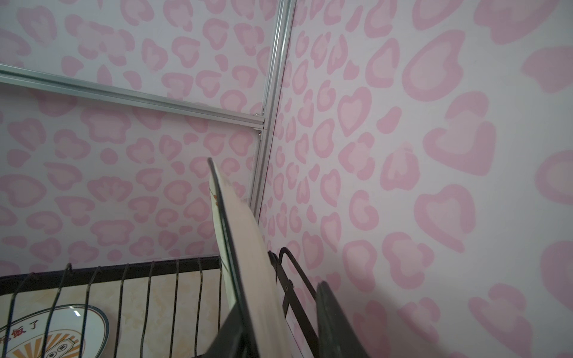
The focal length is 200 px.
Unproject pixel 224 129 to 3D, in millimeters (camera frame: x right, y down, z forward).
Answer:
(-170, -134, 569)

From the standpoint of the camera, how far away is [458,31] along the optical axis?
220mm

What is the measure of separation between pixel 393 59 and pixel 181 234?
0.659 metres

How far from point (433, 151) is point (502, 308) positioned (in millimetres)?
150

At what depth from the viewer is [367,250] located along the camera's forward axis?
302 millimetres

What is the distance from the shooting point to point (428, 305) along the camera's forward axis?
0.228m

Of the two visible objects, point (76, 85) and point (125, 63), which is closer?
point (76, 85)

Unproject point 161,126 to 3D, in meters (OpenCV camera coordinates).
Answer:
(-0.310, -0.125, 0.504)

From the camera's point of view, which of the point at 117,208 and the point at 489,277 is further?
the point at 117,208

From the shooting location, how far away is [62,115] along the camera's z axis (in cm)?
42.2

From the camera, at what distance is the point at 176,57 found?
0.471 meters

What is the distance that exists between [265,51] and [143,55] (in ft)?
0.946

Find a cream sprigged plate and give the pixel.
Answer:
(238, 223)

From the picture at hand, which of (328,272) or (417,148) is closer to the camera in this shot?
(417,148)

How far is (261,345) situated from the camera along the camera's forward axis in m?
0.067

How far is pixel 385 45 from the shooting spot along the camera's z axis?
0.972 feet

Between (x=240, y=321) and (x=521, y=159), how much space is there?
10.00 inches

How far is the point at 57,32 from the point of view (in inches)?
15.09
